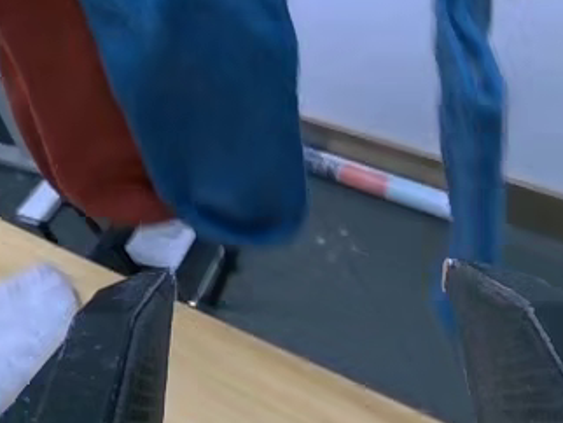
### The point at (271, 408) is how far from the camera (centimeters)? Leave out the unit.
32.7

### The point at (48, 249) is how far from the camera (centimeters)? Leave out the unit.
40.9

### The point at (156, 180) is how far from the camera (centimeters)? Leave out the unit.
37.1

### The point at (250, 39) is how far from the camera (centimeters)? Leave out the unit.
31.1

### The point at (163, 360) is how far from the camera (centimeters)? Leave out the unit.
9.1

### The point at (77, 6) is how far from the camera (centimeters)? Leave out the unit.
32.0

